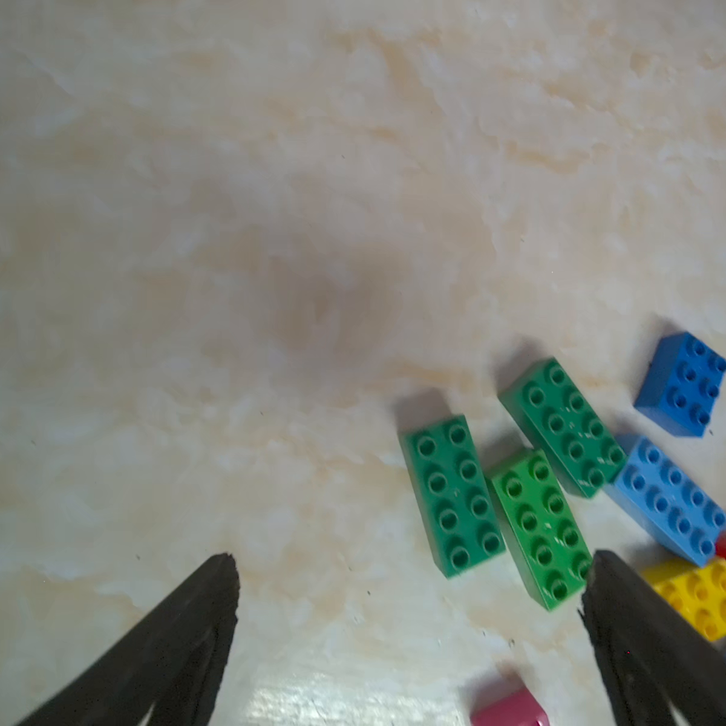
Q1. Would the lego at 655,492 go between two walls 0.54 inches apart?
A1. no

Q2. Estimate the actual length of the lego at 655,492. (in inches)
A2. 2.4 inches

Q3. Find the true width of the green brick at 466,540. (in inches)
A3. 1.3 inches

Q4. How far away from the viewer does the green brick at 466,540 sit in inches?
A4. 7.3 inches

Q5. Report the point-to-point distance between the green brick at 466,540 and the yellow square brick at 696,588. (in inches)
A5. 4.8 inches

